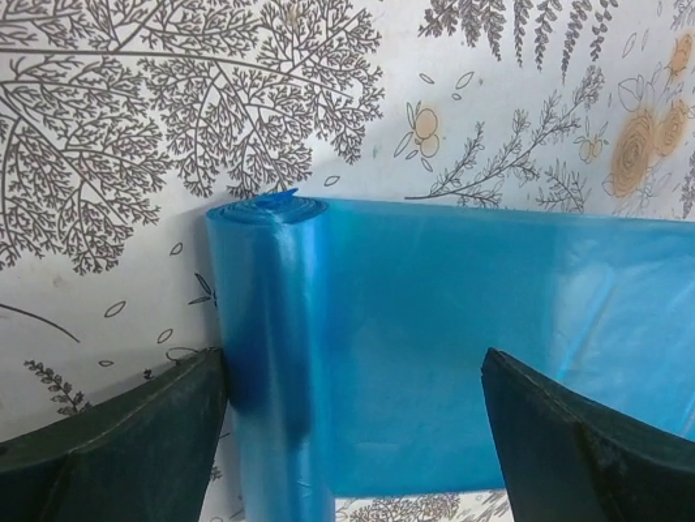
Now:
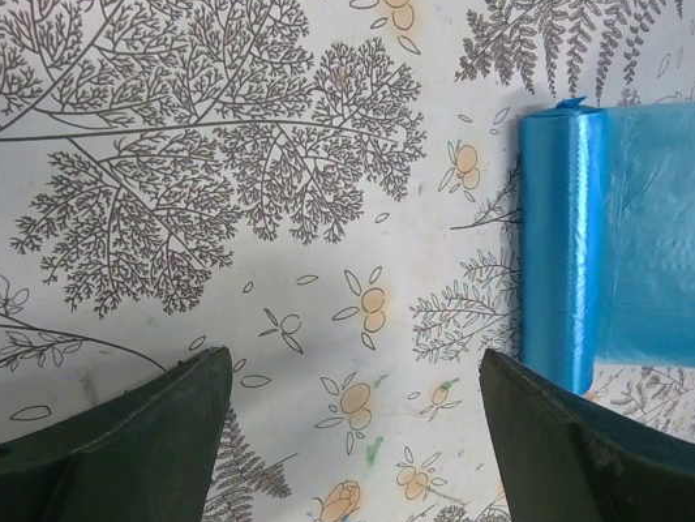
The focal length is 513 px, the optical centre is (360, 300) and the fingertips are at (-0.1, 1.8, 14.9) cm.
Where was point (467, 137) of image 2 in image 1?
[427, 100]
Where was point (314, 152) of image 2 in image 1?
[259, 99]
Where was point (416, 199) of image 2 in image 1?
[370, 163]
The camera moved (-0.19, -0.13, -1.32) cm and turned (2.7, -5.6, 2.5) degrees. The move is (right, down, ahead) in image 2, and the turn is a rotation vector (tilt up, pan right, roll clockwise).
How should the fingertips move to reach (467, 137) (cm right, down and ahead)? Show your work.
Same point in image 1: (427, 100)
Lens distortion: small
Corrected for the turn = (427, 100) rotated by (-2.7, 5.6, -2.5) degrees = (469, 120)
Parallax in y = 120 - 137 = -17 px
Pixels from centre = 120 - 300 = -180 px
Depth = (focal length * move down - pixels from centre * move ahead) / parallax = (513 * (-0.13) - (-180) * (-1.32)) / (-17) = (-66.69 - 237.6) / (-17) = -304.29 / (-17) = 17.9 cm
Right of the camera = (x - centre x) * depth / focal length = (467 - 360) * 17.9 / 513 = 3.7 cm
Down from the camera = (y - centre y) * depth / focal length = (137 - 300) * 17.9 / 513 = -5.7 cm
Offset = (right, down, depth) - fingertips = (3.7, -5.7, 17.9) - (-0.1, 1.8, 14.9) = (3.8, -7.5, 3.0) cm
Between the fingers? no
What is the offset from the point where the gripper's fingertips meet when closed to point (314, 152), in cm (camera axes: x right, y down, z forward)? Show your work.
Same point in image 1: (259, 99)
Lens distortion: small
Corrected for the turn = (259, 99) rotated by (-2.7, 5.6, -2.5) degrees = (304, 132)
Parallax in y = 132 - 152 = -20 px
Pixels from centre = 132 - 300 = -168 px
Depth = (focal length * move down - pixels from centre * move ahead) / parallax = (513 * (-0.13) - (-168) * (-1.32)) / (-20) = (-66.69 - 221.76) / (-20) = -288.45 / (-20) = 14.4 cm
Right of the camera = (x - centre x) * depth / focal length = (314 - 360) * 14.4 / 513 = -1.3 cm
Down from the camera = (y - centre y) * depth / focal length = (152 - 300) * 14.4 / 513 = -4.2 cm
Offset = (right, down, depth) - fingertips = (-1.3, -4.2, 14.4) - (-0.1, 1.8, 14.9) = (-1.2, -6.0, -0.5) cm
Between the fingers? no
